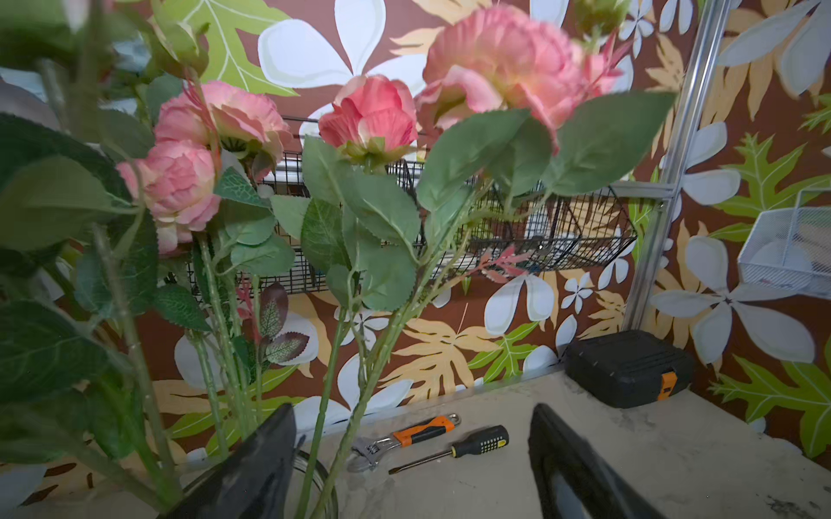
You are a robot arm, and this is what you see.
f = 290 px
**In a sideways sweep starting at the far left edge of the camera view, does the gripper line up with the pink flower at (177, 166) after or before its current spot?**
before

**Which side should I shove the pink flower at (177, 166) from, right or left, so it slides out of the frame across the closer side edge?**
right

